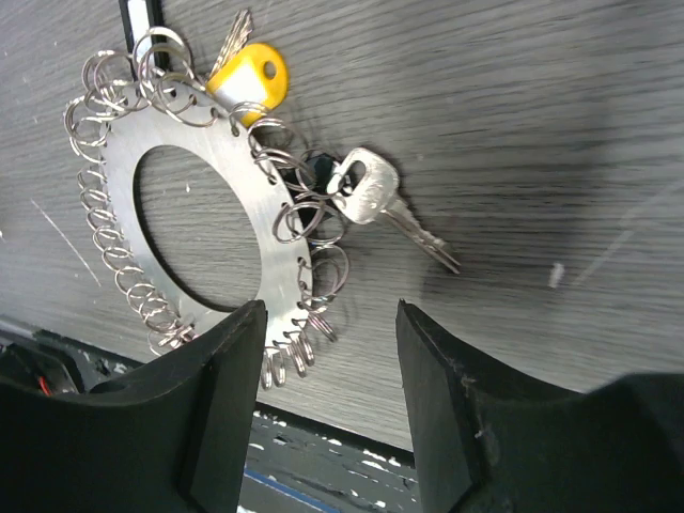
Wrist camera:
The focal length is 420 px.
**Question:** Viewing this photo on a small screen that starts at the top and scrolls down, which of the plain silver key at x=374, y=198 or the yellow-tagged key at x=254, y=75 comes into view last?
**Answer:** the plain silver key

**Question:** Suppose the photo is turned upside down. Does the plain silver key at x=374, y=198 end up nearer the bottom than the yellow-tagged key at x=254, y=75?
**Answer:** no

